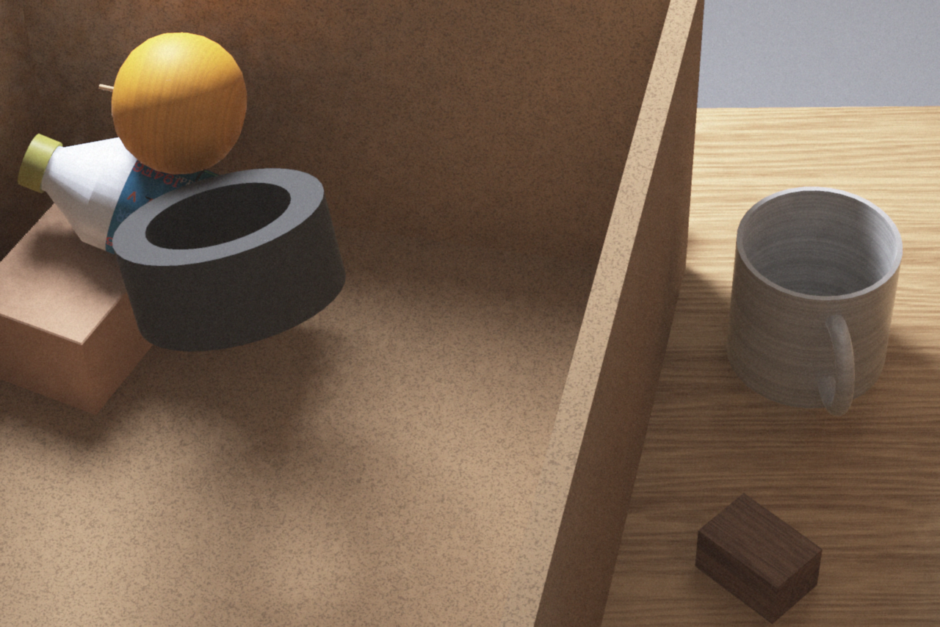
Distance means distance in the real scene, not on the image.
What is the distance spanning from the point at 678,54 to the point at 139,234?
0.935 feet

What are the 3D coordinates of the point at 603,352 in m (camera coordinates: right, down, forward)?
(0.057, 0.017, 0.967)

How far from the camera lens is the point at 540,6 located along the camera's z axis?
1193 millimetres

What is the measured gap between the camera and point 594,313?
0.984 metres

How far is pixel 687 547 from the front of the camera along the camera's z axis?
3.843ft

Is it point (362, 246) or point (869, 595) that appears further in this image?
point (362, 246)

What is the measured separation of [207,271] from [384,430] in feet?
0.600

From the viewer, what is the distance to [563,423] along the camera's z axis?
93.9 centimetres

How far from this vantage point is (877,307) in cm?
119.8

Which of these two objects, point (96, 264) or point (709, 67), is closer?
point (96, 264)

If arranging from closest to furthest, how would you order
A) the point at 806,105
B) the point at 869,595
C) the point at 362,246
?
the point at 869,595, the point at 362,246, the point at 806,105

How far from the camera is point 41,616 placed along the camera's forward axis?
3.750 ft

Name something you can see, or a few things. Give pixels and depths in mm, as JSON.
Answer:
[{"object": "mug", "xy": [811, 330], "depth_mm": 1195}]

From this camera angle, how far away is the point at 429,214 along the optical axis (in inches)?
51.97

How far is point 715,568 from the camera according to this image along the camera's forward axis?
1.148 meters

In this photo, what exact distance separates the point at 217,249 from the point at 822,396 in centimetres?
34.5

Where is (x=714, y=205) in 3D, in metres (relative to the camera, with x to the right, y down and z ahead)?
(0.148, -0.066, 1.356)

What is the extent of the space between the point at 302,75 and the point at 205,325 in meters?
0.219
